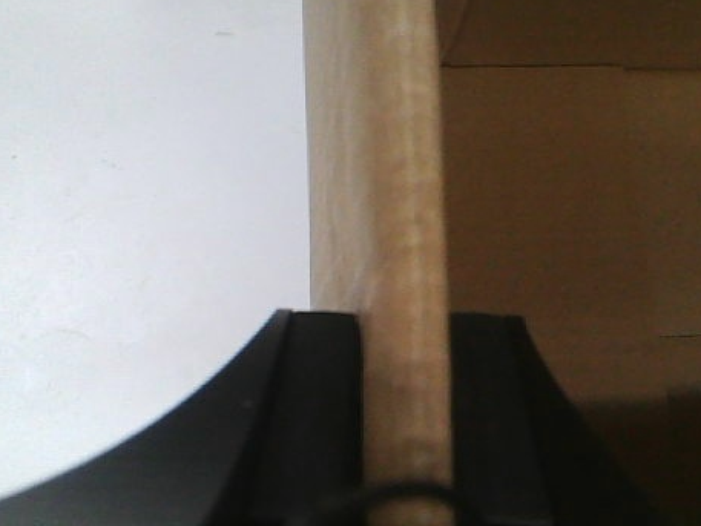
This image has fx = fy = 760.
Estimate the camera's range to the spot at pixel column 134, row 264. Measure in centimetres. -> 52.9cm
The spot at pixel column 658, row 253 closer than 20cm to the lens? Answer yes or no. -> no
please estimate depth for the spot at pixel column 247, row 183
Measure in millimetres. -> 575mm
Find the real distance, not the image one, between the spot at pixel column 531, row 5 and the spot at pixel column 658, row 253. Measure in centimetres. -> 13.3cm
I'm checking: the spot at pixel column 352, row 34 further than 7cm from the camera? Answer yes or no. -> yes
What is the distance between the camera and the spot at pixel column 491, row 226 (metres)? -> 0.348m
